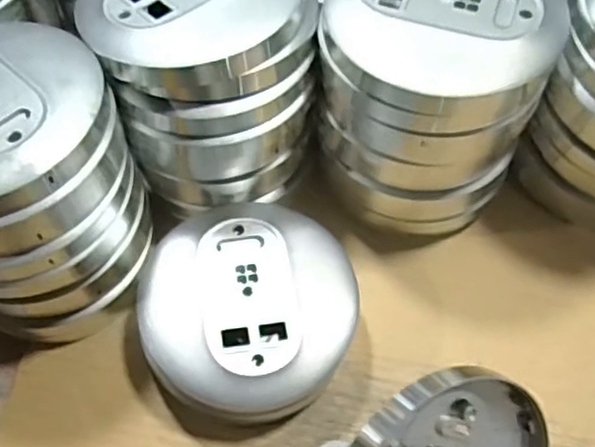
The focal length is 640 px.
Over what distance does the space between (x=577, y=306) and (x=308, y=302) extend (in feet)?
0.628

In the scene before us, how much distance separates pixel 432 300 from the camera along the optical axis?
43.8cm

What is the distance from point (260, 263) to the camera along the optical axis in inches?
15.80

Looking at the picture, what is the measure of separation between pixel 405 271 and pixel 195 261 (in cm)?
14.9

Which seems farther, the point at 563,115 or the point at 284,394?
the point at 563,115

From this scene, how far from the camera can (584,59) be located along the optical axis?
379 millimetres

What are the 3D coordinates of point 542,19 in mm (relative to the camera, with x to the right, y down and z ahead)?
(134, -111, 366)

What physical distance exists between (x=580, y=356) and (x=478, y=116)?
17.2cm

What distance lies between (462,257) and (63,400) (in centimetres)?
28.8

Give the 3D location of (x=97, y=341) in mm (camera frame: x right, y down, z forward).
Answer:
(-136, 80, 424)

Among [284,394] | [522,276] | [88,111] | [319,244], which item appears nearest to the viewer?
[88,111]

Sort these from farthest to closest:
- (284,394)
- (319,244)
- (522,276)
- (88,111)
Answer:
(522,276) > (319,244) > (284,394) > (88,111)

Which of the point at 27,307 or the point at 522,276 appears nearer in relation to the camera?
the point at 27,307

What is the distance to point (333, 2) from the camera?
376mm

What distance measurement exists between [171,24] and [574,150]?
0.265 m

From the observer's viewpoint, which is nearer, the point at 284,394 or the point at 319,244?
the point at 284,394

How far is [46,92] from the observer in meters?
0.332

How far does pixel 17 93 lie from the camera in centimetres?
33.3

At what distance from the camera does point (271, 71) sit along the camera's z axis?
0.396m

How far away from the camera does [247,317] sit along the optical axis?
38.2cm

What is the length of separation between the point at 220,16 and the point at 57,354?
244mm

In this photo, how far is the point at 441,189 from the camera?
43.4 cm

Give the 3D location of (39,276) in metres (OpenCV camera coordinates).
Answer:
(-0.158, 0.032, 0.382)
